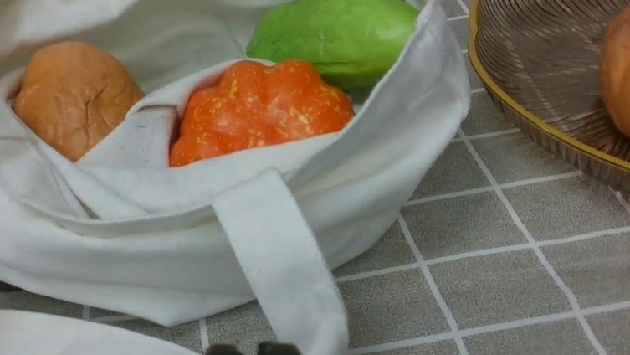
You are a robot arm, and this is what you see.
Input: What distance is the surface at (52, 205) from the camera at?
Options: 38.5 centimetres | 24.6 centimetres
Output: 24.6 centimetres
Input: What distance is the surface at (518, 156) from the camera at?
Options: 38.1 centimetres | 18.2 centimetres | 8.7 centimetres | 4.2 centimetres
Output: 38.1 centimetres
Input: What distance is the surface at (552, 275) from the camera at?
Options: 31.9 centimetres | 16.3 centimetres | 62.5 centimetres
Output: 31.9 centimetres
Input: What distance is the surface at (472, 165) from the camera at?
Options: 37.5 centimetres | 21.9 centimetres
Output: 37.5 centimetres
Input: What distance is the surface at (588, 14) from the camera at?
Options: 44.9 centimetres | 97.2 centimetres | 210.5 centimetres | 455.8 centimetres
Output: 44.9 centimetres
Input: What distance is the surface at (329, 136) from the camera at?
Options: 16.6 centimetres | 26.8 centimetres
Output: 26.8 centimetres
